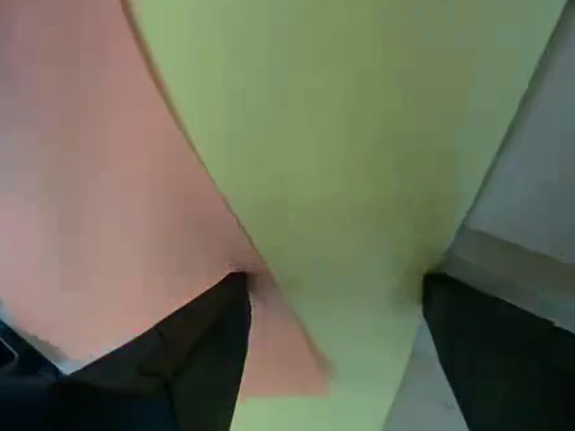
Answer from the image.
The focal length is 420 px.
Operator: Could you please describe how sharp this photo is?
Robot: The photo is rather blurry, with soft edges and little fine detail.
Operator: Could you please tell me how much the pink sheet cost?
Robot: Sorry, the photo can't show that.
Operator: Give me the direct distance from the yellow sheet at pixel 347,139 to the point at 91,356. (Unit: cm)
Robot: 15.4
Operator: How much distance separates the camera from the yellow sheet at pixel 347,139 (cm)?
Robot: 8.1
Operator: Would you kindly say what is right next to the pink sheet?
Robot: The pink sheet is next to a yellow-green sheet.
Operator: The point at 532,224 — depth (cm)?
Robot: 6.8
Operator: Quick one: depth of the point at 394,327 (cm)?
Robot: 9.2
